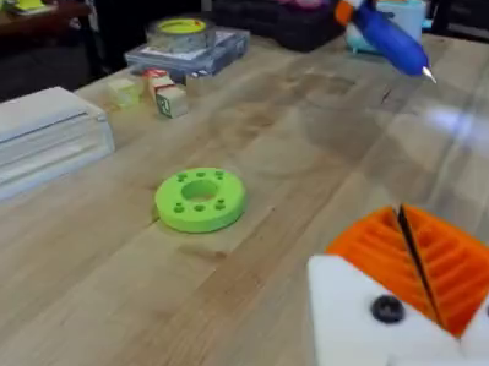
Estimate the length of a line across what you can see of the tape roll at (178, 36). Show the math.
Physical size ≈ 10.7 cm
Edges: (147, 35), (215, 35)
Apparent size = 215 - 147 = 68 px
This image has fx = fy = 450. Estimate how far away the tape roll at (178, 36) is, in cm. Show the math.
Distance from the camera = focal length · physical size / apparent size = 450 · 10.7 / 68 = 70.8 cm
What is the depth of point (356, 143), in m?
0.560
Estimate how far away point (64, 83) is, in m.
2.827
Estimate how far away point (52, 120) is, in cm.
49.6
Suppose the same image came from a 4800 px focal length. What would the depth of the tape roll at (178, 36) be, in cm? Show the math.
Distance from the camera = focal length · physical size / apparent size = 4800 · 10.7 / 68 = 755.3 cm
